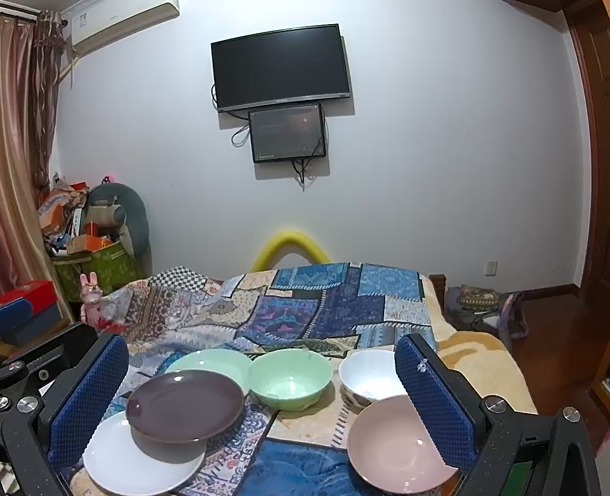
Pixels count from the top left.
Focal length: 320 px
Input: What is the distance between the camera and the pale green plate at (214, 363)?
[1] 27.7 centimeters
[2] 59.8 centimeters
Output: 2
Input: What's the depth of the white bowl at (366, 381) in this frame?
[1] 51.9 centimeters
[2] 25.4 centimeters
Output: 1
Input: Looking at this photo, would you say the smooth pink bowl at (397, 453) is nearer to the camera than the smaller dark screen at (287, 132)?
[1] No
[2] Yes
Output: 2
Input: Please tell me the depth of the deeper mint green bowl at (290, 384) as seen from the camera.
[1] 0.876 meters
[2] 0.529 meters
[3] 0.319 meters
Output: 2
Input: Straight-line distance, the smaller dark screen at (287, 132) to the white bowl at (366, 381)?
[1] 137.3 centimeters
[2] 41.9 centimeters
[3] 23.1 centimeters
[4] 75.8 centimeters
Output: 1
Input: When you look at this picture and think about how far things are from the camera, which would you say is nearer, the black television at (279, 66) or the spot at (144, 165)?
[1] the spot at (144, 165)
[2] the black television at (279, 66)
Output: 2
